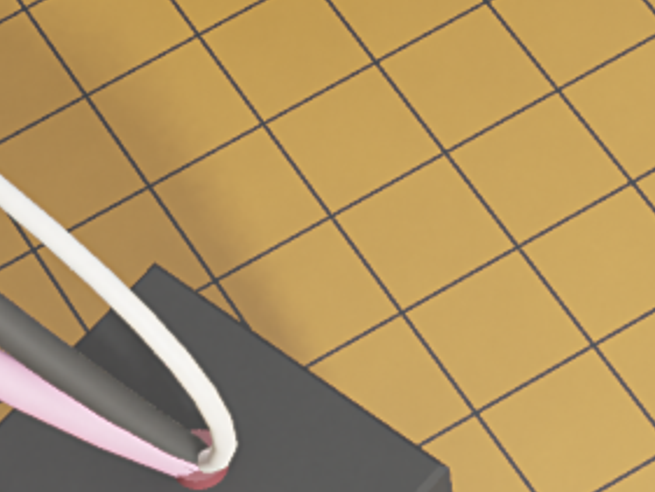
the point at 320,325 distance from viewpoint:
112 centimetres.
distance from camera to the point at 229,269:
113 centimetres.
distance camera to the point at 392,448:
97 centimetres.
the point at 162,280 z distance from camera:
101 centimetres.
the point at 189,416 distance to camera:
98 centimetres.
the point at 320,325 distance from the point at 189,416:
14 centimetres.
